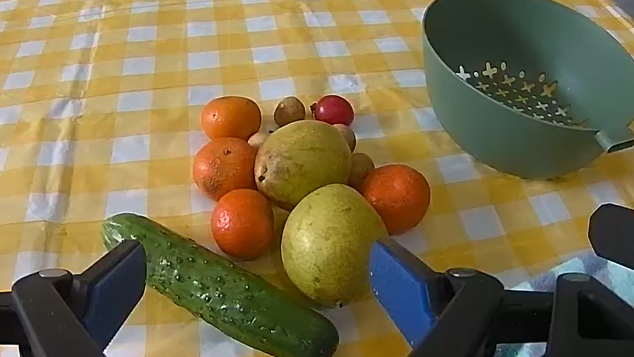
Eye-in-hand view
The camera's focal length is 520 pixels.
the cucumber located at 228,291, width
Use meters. 0.039
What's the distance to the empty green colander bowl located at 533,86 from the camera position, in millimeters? 456
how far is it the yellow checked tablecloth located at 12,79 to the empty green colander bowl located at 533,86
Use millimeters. 519
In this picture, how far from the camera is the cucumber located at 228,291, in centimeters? 27.4
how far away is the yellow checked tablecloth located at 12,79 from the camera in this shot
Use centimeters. 48.2
